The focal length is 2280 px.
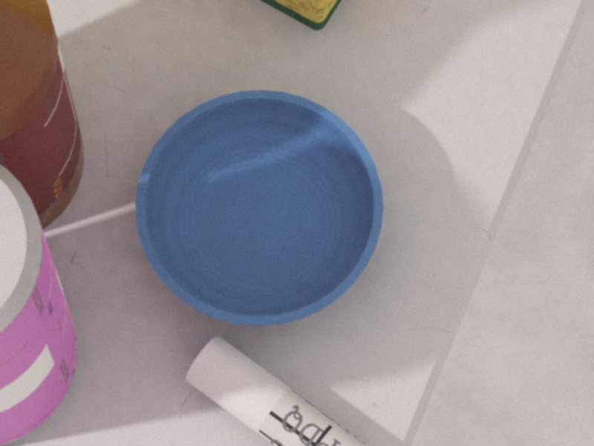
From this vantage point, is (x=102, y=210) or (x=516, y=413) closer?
(x=102, y=210)

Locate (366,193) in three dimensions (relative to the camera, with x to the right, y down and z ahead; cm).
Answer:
(2.3, -1.0, 77.1)

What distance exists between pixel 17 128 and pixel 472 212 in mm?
174

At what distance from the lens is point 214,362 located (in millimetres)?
751

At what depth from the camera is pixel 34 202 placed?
75.7cm

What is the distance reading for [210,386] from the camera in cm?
75.2

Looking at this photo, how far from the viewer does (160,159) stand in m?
0.770

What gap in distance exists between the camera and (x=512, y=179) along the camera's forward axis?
79.2cm

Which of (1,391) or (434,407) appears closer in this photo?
(1,391)

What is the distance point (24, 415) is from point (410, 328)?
0.134 meters

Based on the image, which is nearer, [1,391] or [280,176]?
[1,391]

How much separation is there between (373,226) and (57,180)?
0.106 meters

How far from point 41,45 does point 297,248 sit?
13.6cm

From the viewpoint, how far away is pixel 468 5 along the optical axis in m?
0.811

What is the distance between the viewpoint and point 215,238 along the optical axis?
77.9 centimetres

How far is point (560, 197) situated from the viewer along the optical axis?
1761mm

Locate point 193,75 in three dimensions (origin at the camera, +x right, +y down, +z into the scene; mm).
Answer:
(-36, -52, 802)
